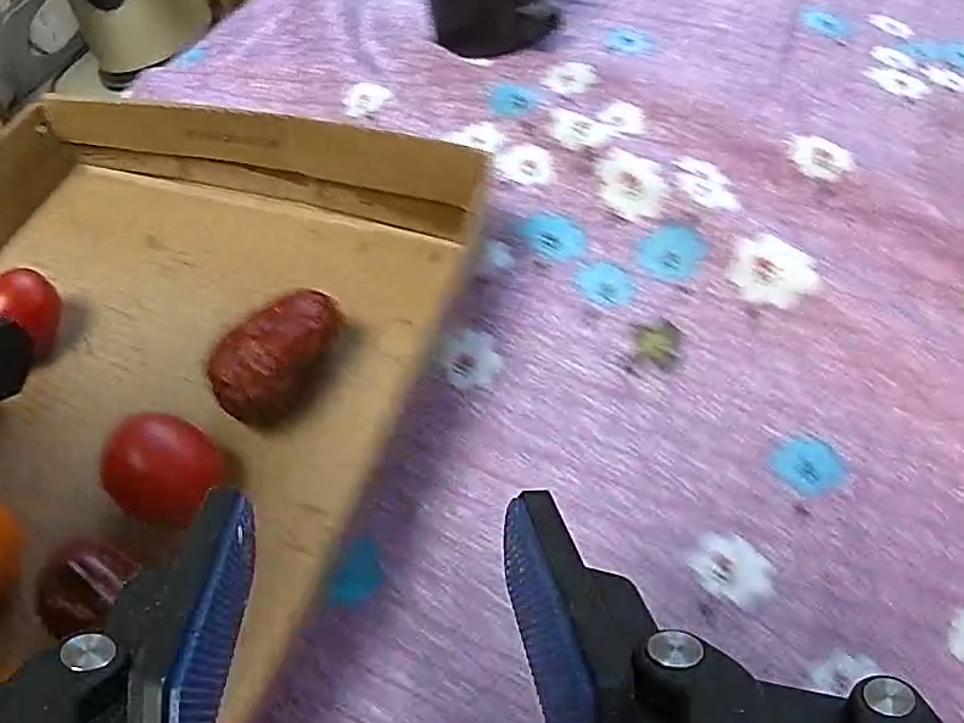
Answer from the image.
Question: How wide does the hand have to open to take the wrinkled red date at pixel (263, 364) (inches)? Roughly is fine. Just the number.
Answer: 1

